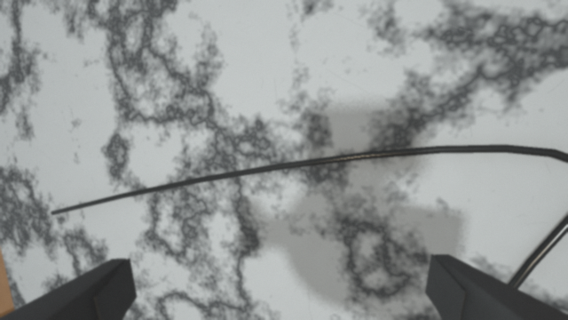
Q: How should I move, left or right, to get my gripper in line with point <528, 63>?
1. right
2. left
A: 1
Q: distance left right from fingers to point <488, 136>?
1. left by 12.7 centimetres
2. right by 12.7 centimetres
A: 2
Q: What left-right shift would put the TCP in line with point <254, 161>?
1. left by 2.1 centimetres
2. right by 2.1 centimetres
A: 1
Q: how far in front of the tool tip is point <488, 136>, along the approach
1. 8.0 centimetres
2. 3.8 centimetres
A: 1
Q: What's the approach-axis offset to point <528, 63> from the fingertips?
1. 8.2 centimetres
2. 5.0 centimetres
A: 1
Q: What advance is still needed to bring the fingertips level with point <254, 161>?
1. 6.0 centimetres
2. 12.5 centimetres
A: 2
